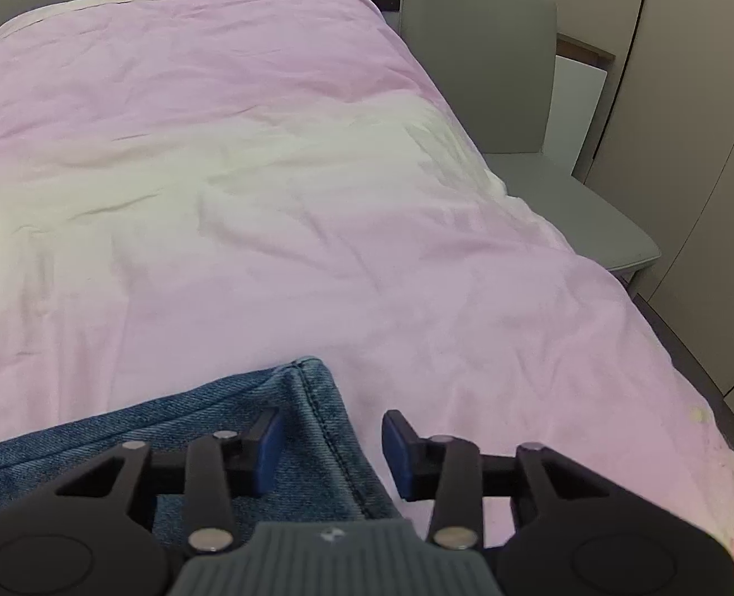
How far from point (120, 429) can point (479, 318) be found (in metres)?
0.200

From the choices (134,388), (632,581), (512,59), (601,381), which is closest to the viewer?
(632,581)

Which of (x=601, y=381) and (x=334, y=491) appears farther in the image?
(x=601, y=381)

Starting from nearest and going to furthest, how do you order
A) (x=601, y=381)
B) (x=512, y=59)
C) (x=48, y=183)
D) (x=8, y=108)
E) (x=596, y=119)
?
(x=601, y=381) < (x=48, y=183) < (x=8, y=108) < (x=512, y=59) < (x=596, y=119)

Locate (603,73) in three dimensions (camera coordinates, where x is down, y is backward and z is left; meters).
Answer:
(-0.739, -1.047, -0.784)

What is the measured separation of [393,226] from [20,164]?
38.2 cm

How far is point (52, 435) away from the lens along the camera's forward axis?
0.142 m

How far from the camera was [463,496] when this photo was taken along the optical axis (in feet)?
0.229

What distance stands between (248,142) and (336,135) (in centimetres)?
8.2

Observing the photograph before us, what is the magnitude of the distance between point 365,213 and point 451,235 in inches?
2.35

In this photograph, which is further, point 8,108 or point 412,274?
point 8,108

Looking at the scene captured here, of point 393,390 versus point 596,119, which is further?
point 596,119

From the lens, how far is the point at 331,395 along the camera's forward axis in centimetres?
17.0

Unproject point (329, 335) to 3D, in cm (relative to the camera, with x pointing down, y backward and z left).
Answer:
(2.0, -21.5, 2.0)

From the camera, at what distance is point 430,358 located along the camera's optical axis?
218 mm

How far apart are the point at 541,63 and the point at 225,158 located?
843mm

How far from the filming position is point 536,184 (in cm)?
80.5

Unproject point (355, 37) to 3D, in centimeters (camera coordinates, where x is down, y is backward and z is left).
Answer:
(-36.5, -49.7, 0.9)

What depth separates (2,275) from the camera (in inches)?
8.43

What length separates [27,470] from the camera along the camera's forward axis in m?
0.128

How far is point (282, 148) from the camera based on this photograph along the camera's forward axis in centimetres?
34.5

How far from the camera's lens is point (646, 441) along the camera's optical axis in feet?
0.634

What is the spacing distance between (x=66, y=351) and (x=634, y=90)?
1562mm
